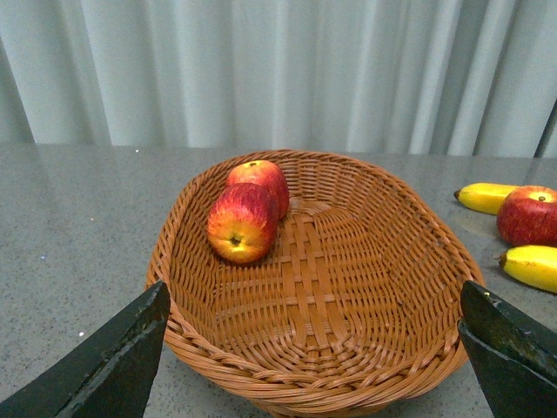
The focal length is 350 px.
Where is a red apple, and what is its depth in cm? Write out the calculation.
Pixel: (264, 173)
Opposite edges: (237, 166), (288, 197)
Apparent size = sqrt((288 - 237)^2 + (197 - 166)^2) = 60 px
True size: about 6.3 cm
Depth = focal length * true size / apparent size = 350 * 6.3 / 60 = 36.8 cm
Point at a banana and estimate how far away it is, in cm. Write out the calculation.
Pixel: (528, 263)
Opposite edges: (527, 284), (530, 244)
Apparent size = sqrt((530 - 527)^2 + (284 - 244)^2) = 40 px
True size: about 3.8 cm
Depth = focal length * true size / apparent size = 350 * 3.8 / 40 = 33.2 cm
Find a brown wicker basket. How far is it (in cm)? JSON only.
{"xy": [335, 326], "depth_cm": 26.7}
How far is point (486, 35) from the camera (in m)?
0.557
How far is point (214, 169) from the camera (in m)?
0.397
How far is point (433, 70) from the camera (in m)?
0.587
